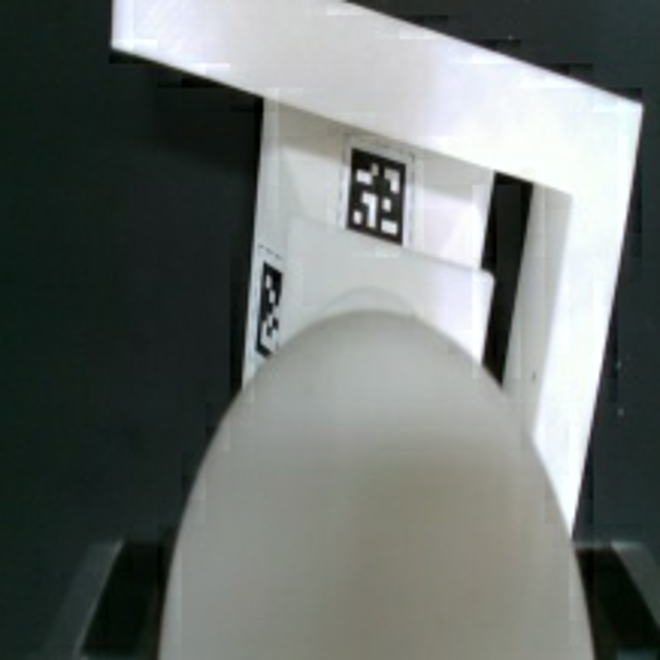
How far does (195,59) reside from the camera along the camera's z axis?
153 mm

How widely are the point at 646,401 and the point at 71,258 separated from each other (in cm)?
24.2

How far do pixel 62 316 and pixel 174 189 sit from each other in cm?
5.5

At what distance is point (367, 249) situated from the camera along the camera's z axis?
128 millimetres

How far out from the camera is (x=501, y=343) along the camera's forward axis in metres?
0.201

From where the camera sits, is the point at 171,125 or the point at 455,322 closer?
the point at 455,322

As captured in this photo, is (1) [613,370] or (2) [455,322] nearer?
(2) [455,322]

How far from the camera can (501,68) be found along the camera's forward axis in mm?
156

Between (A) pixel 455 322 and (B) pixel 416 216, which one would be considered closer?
(A) pixel 455 322

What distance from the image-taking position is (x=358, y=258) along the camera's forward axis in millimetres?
128

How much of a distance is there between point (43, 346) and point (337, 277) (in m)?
0.136

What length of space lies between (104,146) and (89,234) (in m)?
0.021

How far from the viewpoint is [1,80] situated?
181 millimetres

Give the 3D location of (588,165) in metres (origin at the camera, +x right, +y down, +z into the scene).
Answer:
(0.088, -0.031, 0.162)

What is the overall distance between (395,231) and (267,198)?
0.155 feet

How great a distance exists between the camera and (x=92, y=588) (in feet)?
0.261

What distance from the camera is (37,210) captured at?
0.188 meters

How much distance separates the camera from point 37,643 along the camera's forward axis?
8.45 inches

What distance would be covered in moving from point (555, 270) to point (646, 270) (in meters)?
0.056

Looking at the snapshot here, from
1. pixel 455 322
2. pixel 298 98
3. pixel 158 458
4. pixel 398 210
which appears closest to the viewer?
pixel 455 322

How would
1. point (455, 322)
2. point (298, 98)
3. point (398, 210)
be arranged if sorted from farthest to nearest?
point (398, 210)
point (298, 98)
point (455, 322)

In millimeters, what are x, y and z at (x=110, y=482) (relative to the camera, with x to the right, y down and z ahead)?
(-93, 37, 205)

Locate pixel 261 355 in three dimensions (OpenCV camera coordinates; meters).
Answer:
(-0.026, 0.006, 0.184)
